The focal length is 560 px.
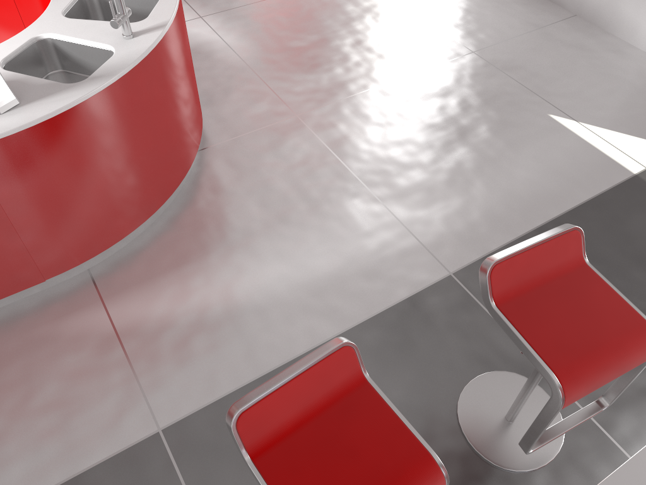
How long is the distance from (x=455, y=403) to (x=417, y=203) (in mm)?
1164

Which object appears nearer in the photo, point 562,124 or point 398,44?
point 562,124

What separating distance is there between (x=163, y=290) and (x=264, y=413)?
140 cm

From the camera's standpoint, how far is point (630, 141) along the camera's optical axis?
3446 millimetres

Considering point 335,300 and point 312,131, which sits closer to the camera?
point 335,300

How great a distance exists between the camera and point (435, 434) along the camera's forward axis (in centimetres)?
221

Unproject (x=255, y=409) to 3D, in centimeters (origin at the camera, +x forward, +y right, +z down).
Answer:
(139, -17, 42)

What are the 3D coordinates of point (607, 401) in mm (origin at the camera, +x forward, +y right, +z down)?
(1971, 1001, 561)

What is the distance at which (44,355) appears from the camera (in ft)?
7.94

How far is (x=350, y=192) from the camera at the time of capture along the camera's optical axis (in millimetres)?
3117

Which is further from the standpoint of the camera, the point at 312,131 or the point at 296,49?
the point at 296,49

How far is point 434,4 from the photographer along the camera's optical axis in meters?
4.60

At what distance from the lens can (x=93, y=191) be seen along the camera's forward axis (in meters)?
2.45

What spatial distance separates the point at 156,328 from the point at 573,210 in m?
2.25

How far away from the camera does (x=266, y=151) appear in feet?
10.9

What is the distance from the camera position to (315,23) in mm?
4362

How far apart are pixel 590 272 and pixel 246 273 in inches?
60.7

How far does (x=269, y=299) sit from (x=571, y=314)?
1.37 metres

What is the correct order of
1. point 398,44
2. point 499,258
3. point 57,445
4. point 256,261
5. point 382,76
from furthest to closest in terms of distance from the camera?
point 398,44
point 382,76
point 256,261
point 57,445
point 499,258

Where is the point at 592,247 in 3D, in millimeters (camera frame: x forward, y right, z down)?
(2870, 1383, 24)

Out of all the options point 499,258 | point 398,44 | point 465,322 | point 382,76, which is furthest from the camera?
point 398,44

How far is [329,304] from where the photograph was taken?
2615 millimetres

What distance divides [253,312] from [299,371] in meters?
1.17
